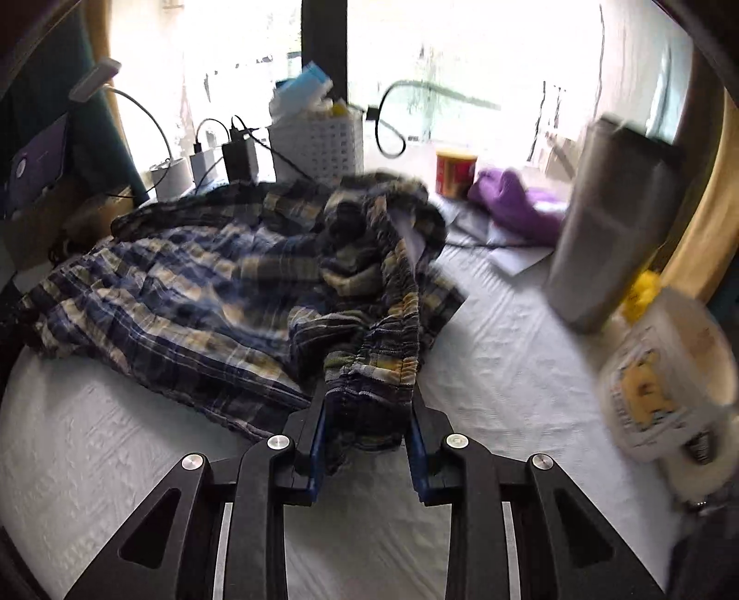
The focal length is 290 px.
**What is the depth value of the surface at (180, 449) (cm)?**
The depth is 12.4 cm.

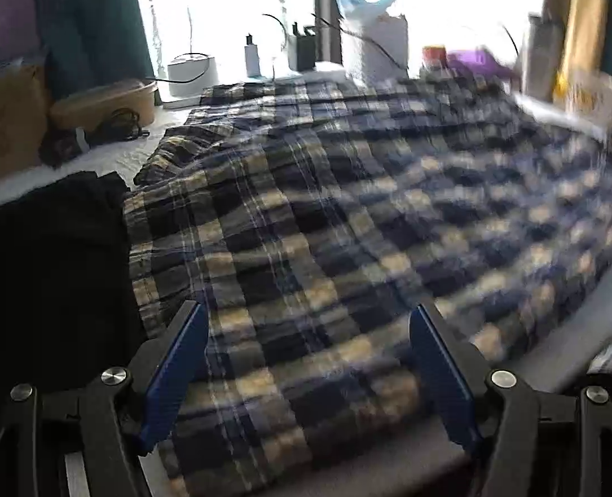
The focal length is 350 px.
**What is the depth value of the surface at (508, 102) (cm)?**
The depth is 39.8 cm.

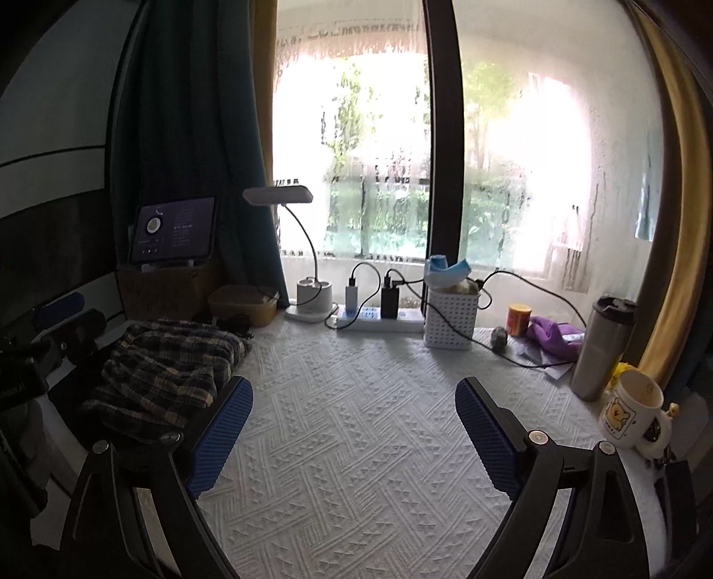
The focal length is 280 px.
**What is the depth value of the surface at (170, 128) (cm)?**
The depth is 47.3 cm.

